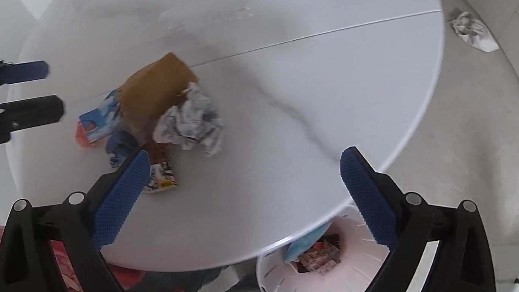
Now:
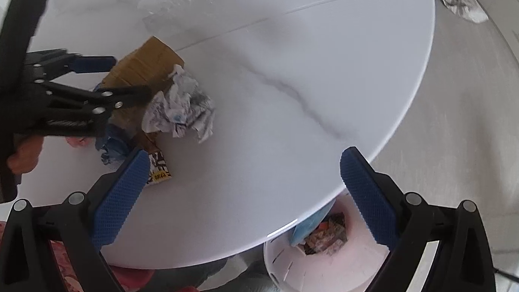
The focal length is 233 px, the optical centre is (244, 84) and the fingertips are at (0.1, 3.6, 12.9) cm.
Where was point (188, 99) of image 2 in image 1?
[200, 115]
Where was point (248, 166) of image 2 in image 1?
[251, 182]
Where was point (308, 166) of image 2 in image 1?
[308, 187]
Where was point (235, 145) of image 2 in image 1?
[241, 162]
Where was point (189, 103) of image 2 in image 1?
[201, 119]
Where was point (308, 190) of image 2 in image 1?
[304, 209]
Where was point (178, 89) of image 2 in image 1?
[191, 105]
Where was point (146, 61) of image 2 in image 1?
[162, 75]
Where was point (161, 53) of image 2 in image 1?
[177, 69]
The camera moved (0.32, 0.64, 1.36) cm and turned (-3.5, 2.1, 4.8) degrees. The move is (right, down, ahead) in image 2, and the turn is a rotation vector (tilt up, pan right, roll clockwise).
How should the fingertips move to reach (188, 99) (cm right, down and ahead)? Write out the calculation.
In image 1: (200, 115)
Lens distortion: small
With the camera's turn undone = (200, 115) rotated by (3.5, -2.1, -4.8) degrees = (194, 105)
Parallax in x = 194 − 188 = 6 px, too small to triangulate
Depth by eye ≈ 19.5 cm
Right of the camera = (x − centre x) × depth / focal length = (188 − 244) × 19.5 / 233 = -4.7 cm
Down from the camera = (y − centre y) × depth / focal length = (99 − 84) × 19.5 / 233 = 1.3 cm
Offset = (right, down, depth) − fingertips = (-4.7, 1.3, 19.5) − (0.1, 3.6, 12.9) = (-4.8, -2.3, 6.6) cm
Between the fingers? no
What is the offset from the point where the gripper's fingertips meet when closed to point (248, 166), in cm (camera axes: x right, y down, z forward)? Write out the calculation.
In image 1: (251, 182)
Lens distortion: small
With the camera's turn undone = (251, 182) rotated by (3.5, -2.1, -4.8) degrees = (250, 165)
Parallax in x = 250 − 248 = 2 px, too small to triangulate
Depth by eye ≈ 20.5 cm
Right of the camera ≈ 0.3 cm
Down from the camera ≈ 7.5 cm
Offset = (right, down, depth) − fingertips = (0.3, 7.5, 20.5) − (0.1, 3.6, 12.9) = (0.2, 3.9, 7.6) cm
Between the fingers? no
